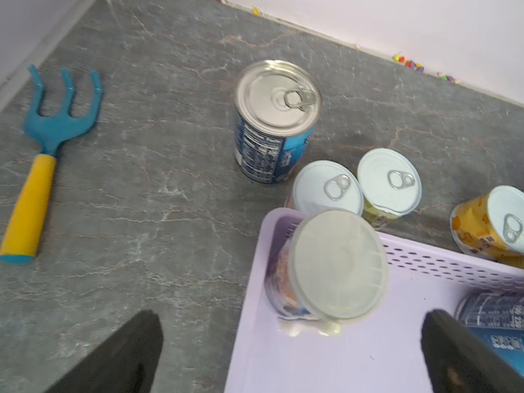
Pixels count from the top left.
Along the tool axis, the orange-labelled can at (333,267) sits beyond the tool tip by 65 mm.
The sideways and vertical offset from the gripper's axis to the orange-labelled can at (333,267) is 29 mm to the right and 41 mm down.
